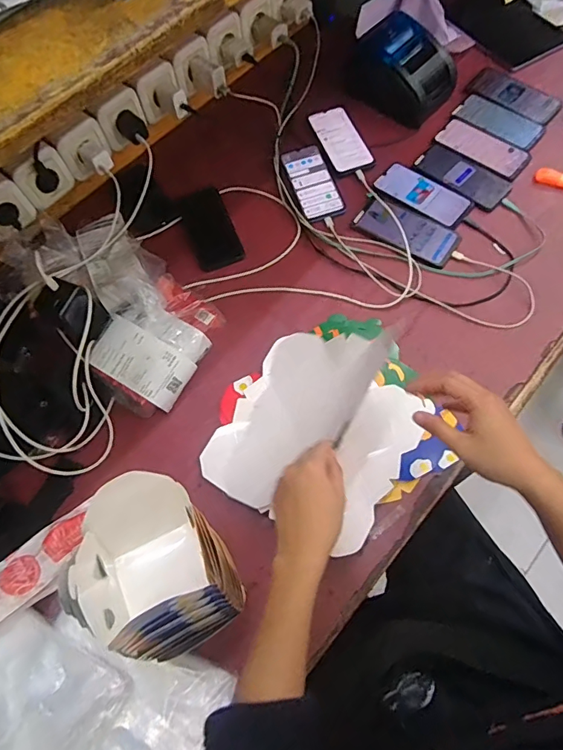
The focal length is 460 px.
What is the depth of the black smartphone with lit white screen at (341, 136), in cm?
86.3
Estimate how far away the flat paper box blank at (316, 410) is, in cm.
60.9
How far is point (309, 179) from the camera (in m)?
0.823
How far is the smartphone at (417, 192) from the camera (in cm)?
79.9
